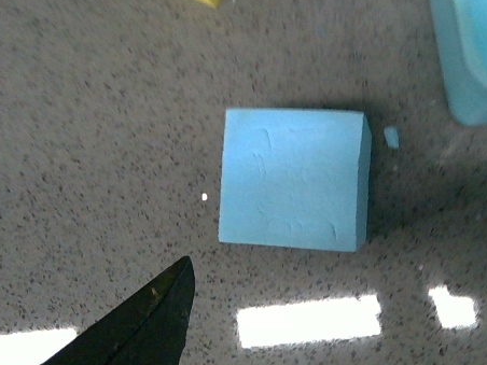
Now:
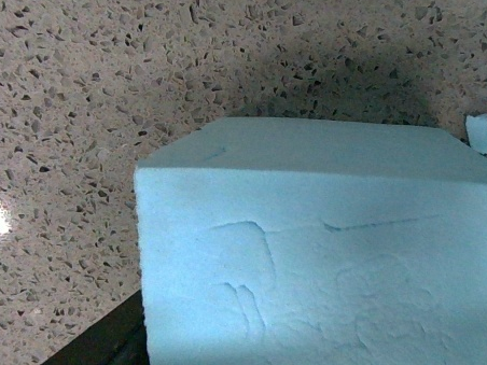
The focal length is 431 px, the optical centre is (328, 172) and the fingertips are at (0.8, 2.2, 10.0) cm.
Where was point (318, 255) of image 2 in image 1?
[287, 141]
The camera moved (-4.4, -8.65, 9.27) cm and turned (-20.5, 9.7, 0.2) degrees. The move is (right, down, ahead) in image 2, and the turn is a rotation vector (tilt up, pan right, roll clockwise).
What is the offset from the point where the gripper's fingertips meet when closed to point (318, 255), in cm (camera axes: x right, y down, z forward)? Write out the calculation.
Same point in image 1: (287, 141)
Lens distortion: small
Without the rotation = (287, 141) rotated by (20.5, -9.7, -0.2) degrees = (202, -30)
Disparity in y = -30 − 255 = -285 px
Pixels from centre = -30 − 172 = -202 px
Depth = (focal length × move down − pixels from centre × move ahead) / disparity = (431 × (-8.65) − (-202) × 9.27) / (-285) = (-3728.15 − (-1872.54)) / (-285) = -1855.61 / (-285) = 6.5 cm
Right of the camera = (x − centre x) × depth / focal length = (318 − 328) × 6.5 / 431 = -0.2 cm
Down from the camera = (y − centre y) × depth / focal length = (255 − 172) × 6.5 / 431 = 1.3 cm
Offset = (right, down, depth) − fingertips = (-0.2, 1.3, 6.5) − (0.8, 2.2, 10.0) = (-1.0, -0.9, -3.5) cm
If I closed now, would that point be between the fingertips? no
